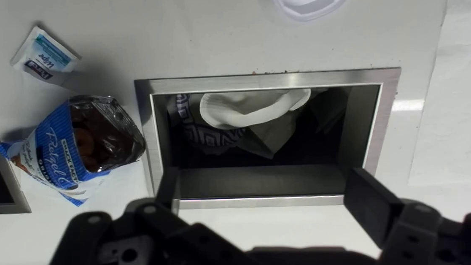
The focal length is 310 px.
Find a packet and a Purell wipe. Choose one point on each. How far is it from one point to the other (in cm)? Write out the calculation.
Packet: pixel (44, 154), depth ~ 30.9 cm
Purell wipe: pixel (44, 59), depth ~ 33.3 cm
Offset in the image plane ~ 10.2 cm
Depth offset = 33.3 - 30.9 = 2.4 cm
Total distance = sqrt(offset in the image plane**2 + depth offset**2) = sqrt(10.2**2 + 2.4**2) = 10.5 cm
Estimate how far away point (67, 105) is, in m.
0.277
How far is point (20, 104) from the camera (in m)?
0.362
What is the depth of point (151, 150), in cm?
38.5
